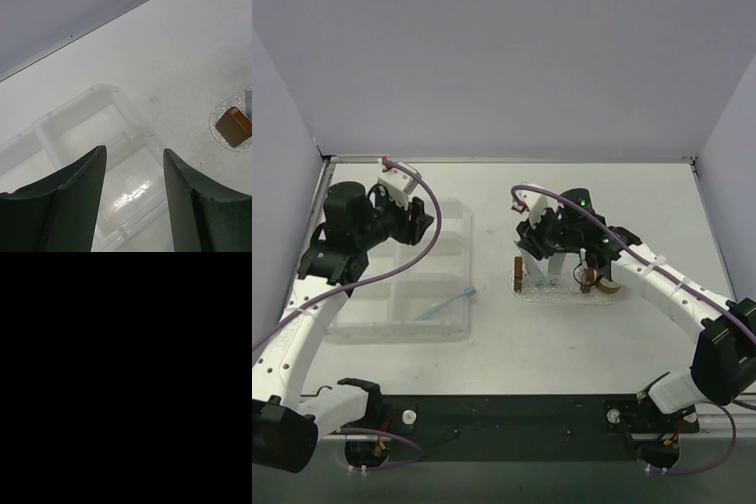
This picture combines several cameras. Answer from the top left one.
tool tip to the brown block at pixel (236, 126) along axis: 15 cm
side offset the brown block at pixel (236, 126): Right: 17 cm
